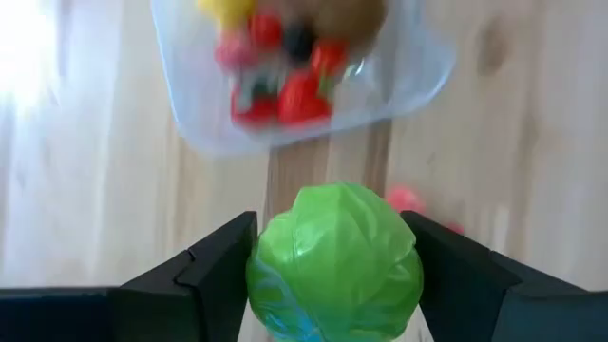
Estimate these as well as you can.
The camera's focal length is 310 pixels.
Along the viewing direction, how far away is point (561,32)? In inches, please. -> 8.1
I want the depth gap: how far behind point (584,271) is point (36,206)? In inches, please. -> 1.7
distance from point (584,271) to point (561,32)? In inches, please. -> 6.4
point (183,225) vs point (545,284), which is further away -> point (183,225)
Estimate depth: point (568,168). In inches, please. -> 8.1
Less than 20 in between the lens and point (253,32)? Return a boolean. -> True
